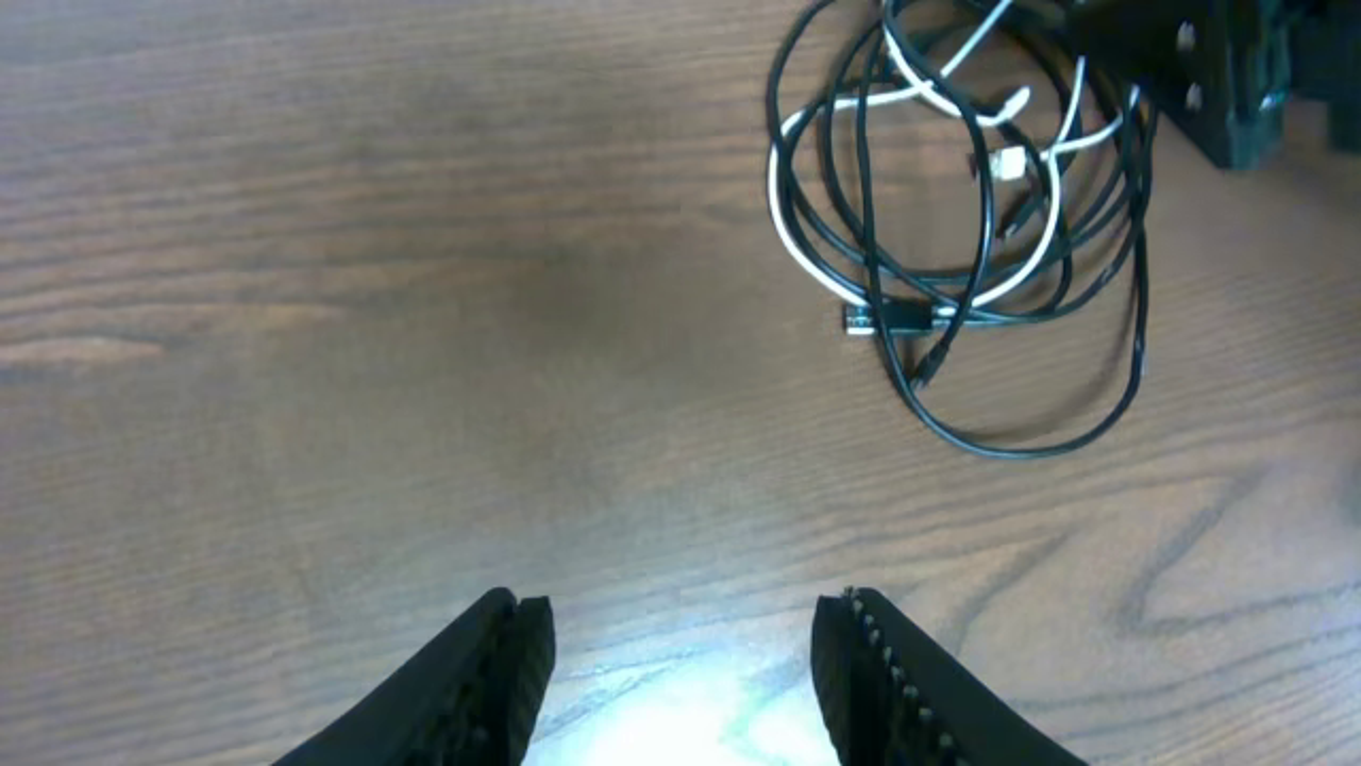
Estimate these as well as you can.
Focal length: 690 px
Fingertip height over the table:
204mm
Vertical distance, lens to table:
304mm
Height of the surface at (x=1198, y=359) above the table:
0mm
